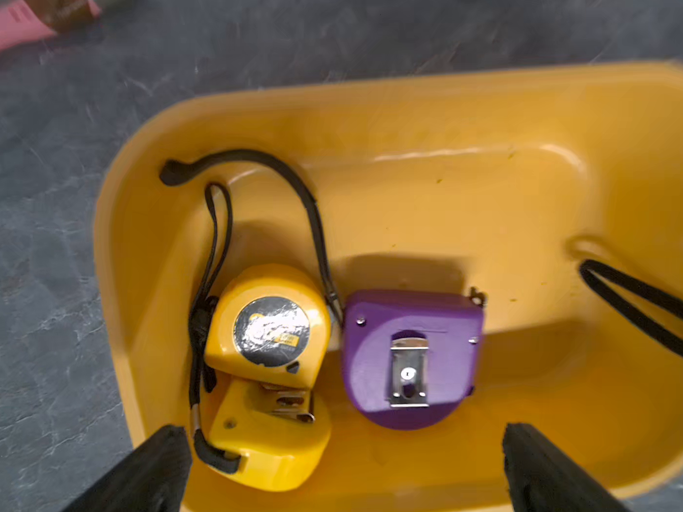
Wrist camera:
<question>The box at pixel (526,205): does the gripper go up or down in its camera picture to point straight at it?</question>
<answer>Move the hand up.</answer>
<question>Fingertips to the purple tape, what's the distance (inches)?</question>
<answer>The purple tape is 3.1 inches away.</answer>
<question>Figure out whether the box lies left or right of the hand.</question>
<answer>From what I can see, right.</answer>
<question>Could you estimate how far the box is from the camera (inches)?</question>
<answer>7.4 inches or so.</answer>
